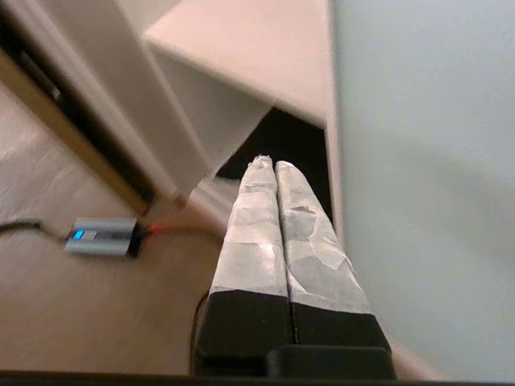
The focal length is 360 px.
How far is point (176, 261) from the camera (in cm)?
104.3
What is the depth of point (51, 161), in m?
1.396
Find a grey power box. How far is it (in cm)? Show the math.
Location: (108, 237)
Edge pixels: (103, 255), (104, 218)
Size in the image = √((104 − 103)² + (255 − 218)²) = 37 px
True size ≈ 11.7 cm
Distance = focal length × true size / size in the image = 360 × 11.7 / 37 = 113.8 cm
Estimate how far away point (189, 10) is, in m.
0.695
